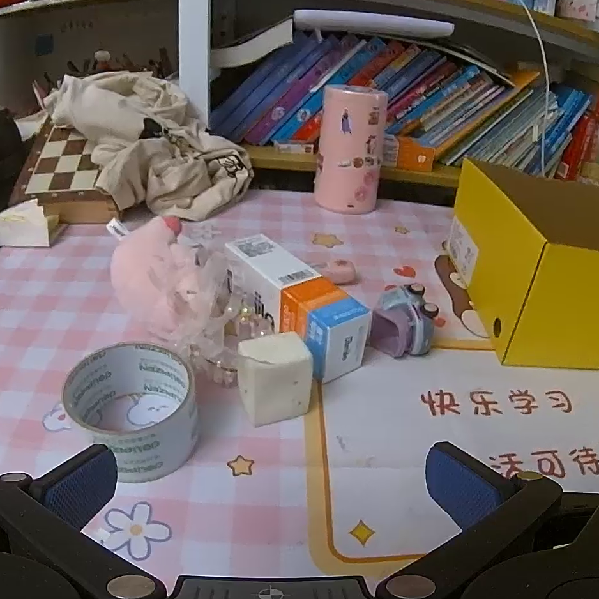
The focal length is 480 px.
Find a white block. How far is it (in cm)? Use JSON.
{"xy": [275, 377], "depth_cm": 29.4}
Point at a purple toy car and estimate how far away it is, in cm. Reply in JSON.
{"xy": [403, 317], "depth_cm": 36.5}
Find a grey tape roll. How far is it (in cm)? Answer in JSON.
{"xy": [135, 409], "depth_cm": 32.0}
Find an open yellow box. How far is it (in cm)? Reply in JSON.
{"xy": [585, 288], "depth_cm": 31.9}
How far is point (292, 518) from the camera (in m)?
0.26
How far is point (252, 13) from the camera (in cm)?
74.6
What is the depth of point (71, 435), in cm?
29.7
